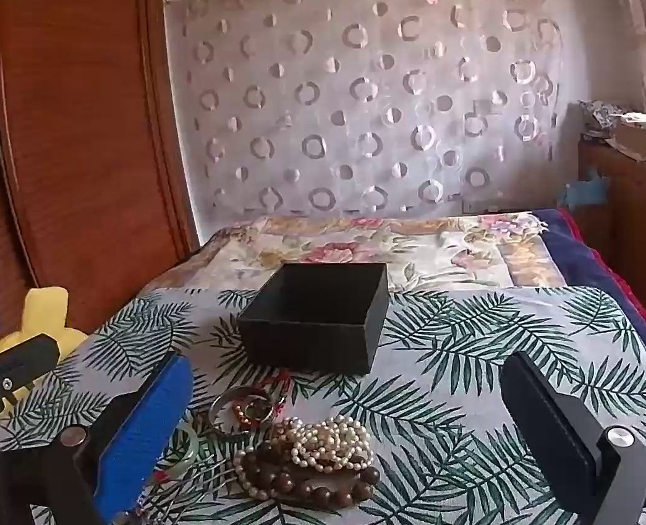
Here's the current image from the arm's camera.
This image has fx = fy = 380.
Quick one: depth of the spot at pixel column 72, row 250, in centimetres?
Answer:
The spot at pixel column 72, row 250 sits about 94.7cm away.
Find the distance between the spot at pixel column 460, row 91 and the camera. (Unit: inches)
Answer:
About 73.7in from the camera.
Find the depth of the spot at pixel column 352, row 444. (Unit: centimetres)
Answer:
I'd estimate 25.6cm.
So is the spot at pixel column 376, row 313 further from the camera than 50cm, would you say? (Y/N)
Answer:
N.
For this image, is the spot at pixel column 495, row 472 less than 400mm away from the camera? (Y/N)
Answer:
Y.
